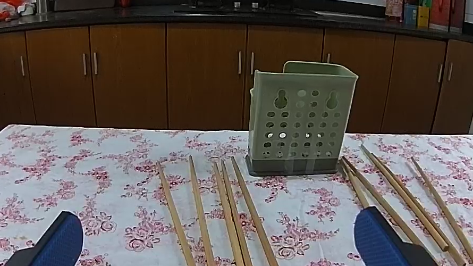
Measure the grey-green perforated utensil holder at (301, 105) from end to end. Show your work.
Actual size ≈ 15.3 cm
Edges: (298, 174), (305, 62)
Size in pixels = sqrt((305 - 298)^2 + (174 - 62)^2) = 112 px
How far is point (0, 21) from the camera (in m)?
1.635
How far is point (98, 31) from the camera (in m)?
1.448
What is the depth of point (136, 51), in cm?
149.5
